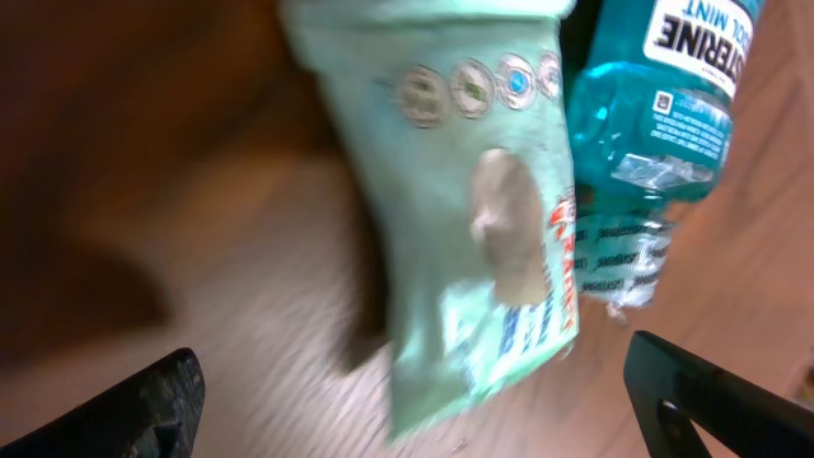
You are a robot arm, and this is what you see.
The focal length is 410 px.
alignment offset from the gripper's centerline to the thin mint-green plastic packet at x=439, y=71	0.009 meters right, 0.063 meters up
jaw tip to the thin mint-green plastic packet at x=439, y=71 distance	0.076 meters
